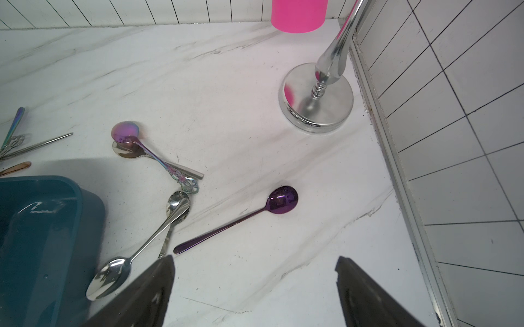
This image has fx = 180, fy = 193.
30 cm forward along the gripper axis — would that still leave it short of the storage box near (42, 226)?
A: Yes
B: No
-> B
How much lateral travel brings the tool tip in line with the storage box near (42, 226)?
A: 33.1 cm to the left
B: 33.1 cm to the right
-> A
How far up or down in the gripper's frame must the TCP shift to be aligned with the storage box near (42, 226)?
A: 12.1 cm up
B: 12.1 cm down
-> B
